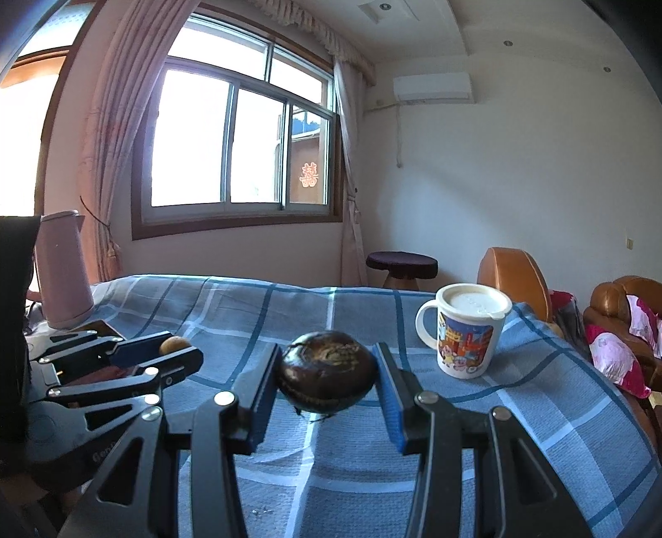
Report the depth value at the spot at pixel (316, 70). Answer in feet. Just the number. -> 6
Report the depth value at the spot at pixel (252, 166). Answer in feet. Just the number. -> 5
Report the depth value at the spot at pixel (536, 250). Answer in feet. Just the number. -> 6
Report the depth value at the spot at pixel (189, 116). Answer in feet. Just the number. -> 4
